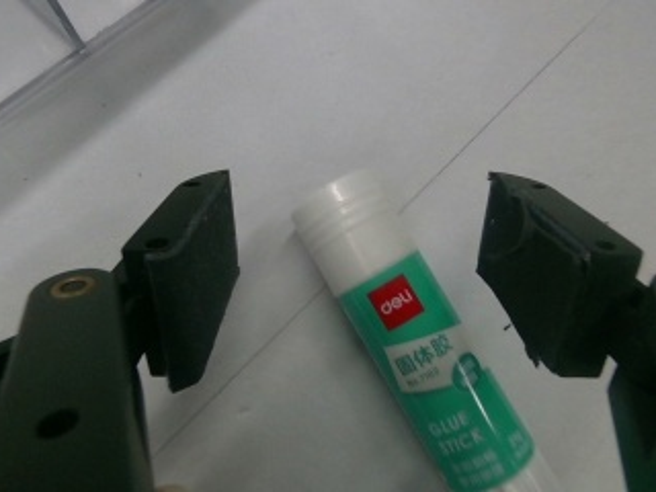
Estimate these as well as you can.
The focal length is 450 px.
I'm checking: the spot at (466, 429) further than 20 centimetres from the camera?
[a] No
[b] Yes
[a] No
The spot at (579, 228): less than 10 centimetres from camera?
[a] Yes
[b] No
[a] Yes
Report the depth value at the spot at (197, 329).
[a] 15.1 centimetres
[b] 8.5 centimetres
[b] 8.5 centimetres
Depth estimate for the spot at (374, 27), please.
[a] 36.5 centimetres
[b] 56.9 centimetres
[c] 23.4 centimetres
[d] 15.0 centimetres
[d] 15.0 centimetres
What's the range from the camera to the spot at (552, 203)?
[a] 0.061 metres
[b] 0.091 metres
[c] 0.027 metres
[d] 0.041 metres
[b] 0.091 metres
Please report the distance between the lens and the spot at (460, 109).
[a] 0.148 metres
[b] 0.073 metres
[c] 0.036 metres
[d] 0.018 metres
[a] 0.148 metres
